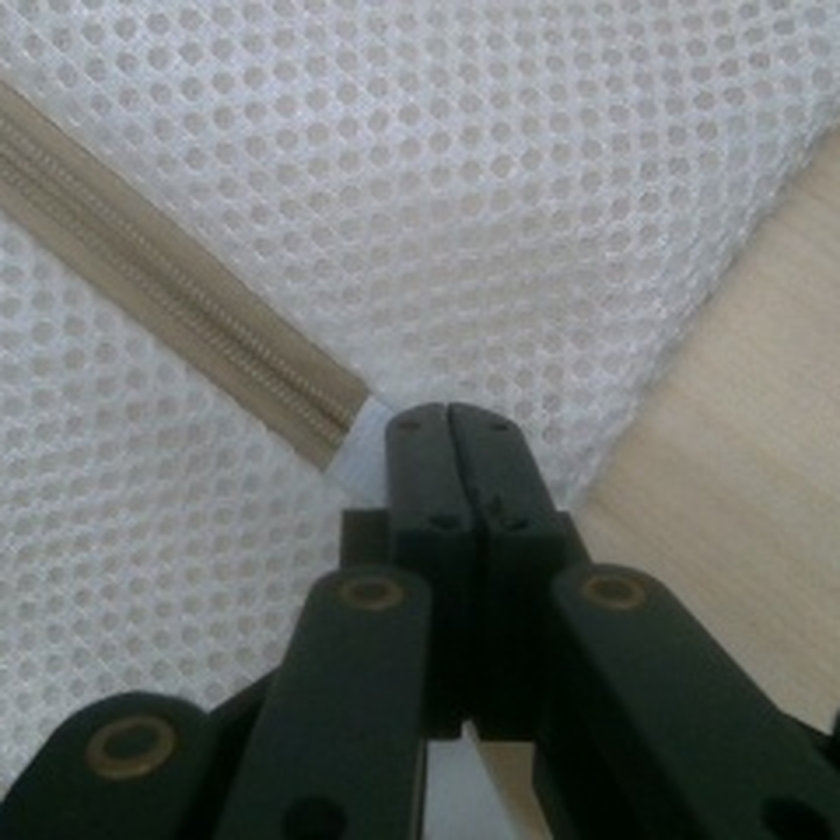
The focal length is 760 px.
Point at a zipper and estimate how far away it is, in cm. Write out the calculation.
Pixel: (71, 264)
Edges: (58, 254), (120, 178)
Span in pixels = √((120 − 58)² + (254 − 178)²) = 98 px
Physical span ≈ 1.5 cm
Distance = focal length × physical span / span in pixels = 760 × 1.5 / 98 = 11.6 cm
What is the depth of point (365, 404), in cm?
11.0
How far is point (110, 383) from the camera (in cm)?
11.3
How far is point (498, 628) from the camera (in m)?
0.07
